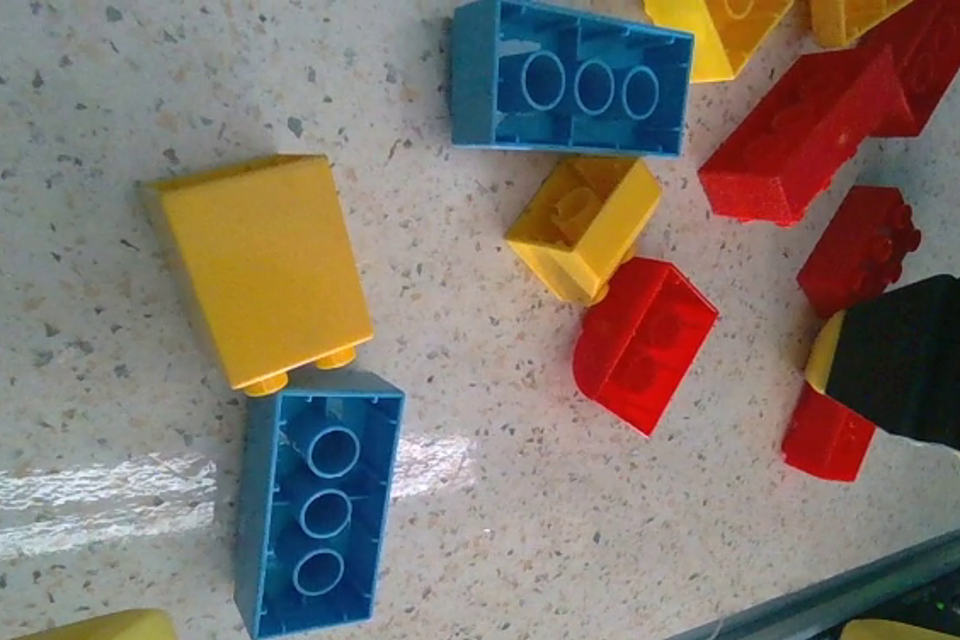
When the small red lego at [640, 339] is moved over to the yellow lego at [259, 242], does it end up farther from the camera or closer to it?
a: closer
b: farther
a
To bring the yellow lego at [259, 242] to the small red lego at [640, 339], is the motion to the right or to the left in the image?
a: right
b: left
a
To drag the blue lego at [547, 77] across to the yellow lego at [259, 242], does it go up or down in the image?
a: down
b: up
a
